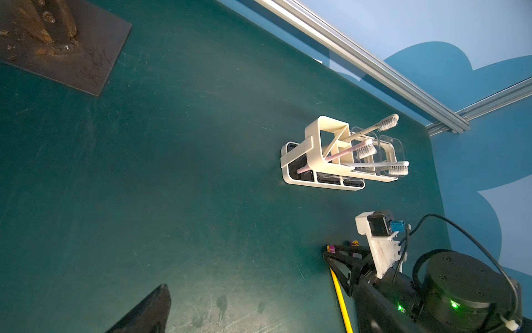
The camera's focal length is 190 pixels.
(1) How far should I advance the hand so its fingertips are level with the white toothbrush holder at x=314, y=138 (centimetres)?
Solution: I'd say 22.9cm.
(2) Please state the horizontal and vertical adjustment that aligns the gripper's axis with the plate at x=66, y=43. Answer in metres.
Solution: Move the gripper 0.272m to the left and 0.132m up.
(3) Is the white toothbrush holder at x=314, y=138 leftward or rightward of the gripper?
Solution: right
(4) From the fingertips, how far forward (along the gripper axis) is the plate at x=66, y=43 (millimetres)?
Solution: 251mm ahead.
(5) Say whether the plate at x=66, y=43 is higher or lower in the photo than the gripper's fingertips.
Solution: In the photo, the plate at x=66, y=43 appears higher than the gripper's fingertips.
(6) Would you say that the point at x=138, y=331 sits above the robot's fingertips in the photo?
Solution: No.
